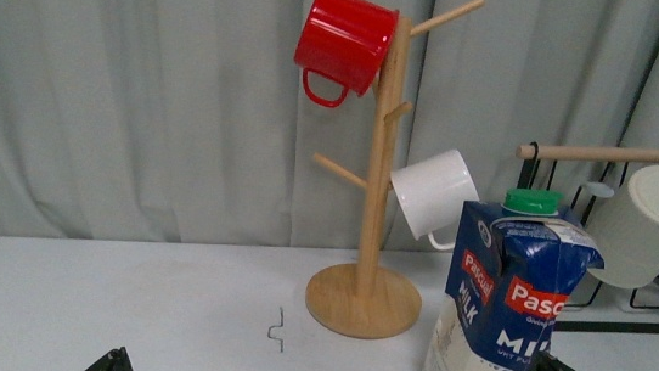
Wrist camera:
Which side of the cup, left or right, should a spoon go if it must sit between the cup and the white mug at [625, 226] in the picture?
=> right
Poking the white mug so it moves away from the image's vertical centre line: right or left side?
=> left
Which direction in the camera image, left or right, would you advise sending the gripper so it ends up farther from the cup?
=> left
